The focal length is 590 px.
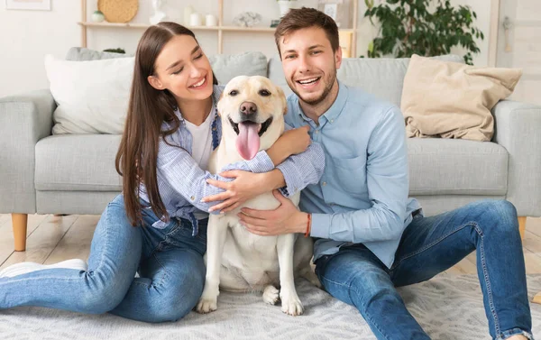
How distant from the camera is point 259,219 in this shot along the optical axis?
1726 millimetres

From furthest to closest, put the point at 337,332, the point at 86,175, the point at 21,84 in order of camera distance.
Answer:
the point at 21,84 → the point at 86,175 → the point at 337,332

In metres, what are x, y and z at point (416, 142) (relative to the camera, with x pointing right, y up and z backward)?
(0.68, 0.13, -2.74)

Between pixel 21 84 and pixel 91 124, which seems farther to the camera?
pixel 21 84

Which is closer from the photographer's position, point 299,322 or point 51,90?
point 299,322

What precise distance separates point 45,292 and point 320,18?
3.67 ft

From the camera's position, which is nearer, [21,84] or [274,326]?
[274,326]

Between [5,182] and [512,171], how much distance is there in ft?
7.50

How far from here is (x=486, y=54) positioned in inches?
224

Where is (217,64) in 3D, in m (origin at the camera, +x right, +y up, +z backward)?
(-0.28, 0.57, -3.15)

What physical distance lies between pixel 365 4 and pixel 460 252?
4320 millimetres

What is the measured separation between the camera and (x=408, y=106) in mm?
3043

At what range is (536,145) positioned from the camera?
2.71 m

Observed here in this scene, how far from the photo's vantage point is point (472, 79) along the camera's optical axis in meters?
2.98

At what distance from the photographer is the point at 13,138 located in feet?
8.45

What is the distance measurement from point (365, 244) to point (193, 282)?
53 cm

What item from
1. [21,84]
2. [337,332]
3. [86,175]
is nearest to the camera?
[337,332]

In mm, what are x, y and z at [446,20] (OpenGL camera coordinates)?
(1583, 1344, -5289)

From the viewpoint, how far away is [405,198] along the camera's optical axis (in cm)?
176

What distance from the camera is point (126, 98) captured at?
9.50ft

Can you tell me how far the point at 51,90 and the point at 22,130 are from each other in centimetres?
42

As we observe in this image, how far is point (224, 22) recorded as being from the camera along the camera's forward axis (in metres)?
5.52

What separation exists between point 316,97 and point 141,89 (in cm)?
54
